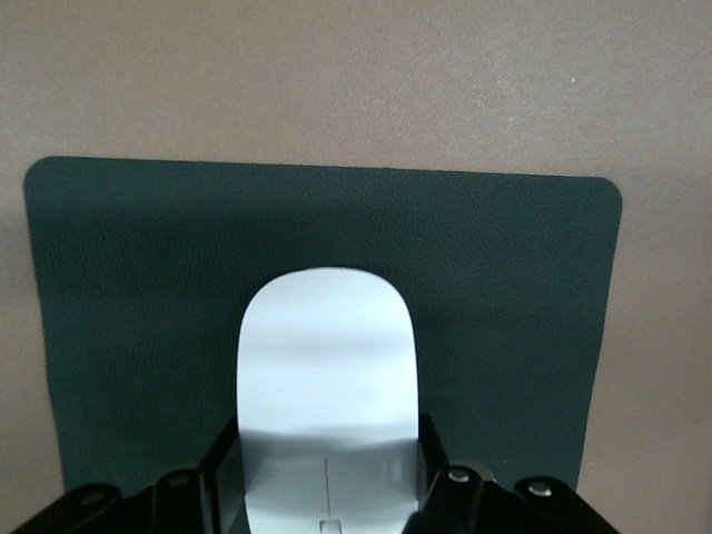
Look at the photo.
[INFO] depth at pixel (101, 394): 0.157 meters
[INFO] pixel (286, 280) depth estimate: 0.146 meters
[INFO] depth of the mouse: 0.146 meters
